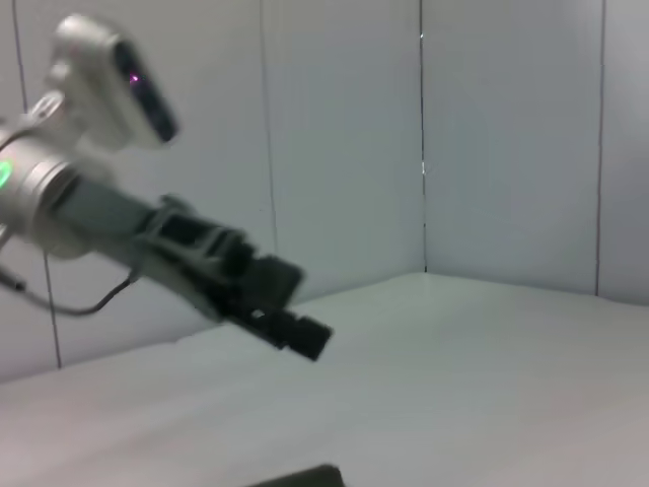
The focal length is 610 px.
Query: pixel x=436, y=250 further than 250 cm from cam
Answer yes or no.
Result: No.
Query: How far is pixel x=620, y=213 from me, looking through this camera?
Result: 100 cm.
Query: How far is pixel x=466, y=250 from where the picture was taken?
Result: 126 cm.
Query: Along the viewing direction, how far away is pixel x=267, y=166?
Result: 107 cm.
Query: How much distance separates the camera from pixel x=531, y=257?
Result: 114 cm.
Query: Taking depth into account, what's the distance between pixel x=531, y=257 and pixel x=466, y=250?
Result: 15 cm.
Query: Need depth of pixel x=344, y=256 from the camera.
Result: 121 cm.
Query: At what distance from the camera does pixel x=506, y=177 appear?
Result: 116 cm.
